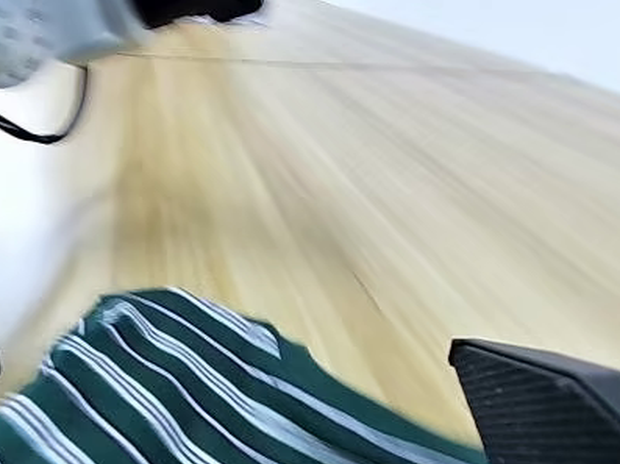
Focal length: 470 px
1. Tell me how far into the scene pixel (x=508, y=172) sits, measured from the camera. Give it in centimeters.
50.6
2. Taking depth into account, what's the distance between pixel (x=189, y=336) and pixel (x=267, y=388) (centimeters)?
4.9
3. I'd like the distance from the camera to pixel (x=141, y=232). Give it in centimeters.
32.5
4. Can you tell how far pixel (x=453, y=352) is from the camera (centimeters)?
10.4
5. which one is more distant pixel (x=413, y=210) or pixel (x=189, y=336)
pixel (x=413, y=210)
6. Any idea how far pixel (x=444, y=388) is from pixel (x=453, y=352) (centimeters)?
14.0
